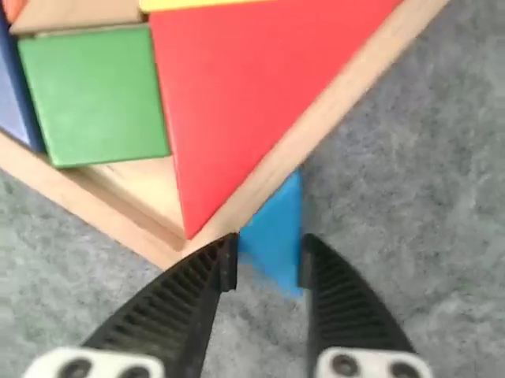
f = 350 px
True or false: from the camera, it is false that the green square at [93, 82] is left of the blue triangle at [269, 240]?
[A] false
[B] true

A

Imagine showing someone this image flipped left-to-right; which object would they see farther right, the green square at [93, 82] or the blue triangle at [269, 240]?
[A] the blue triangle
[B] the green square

B

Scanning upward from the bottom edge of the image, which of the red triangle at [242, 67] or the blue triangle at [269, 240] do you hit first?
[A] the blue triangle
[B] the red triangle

A

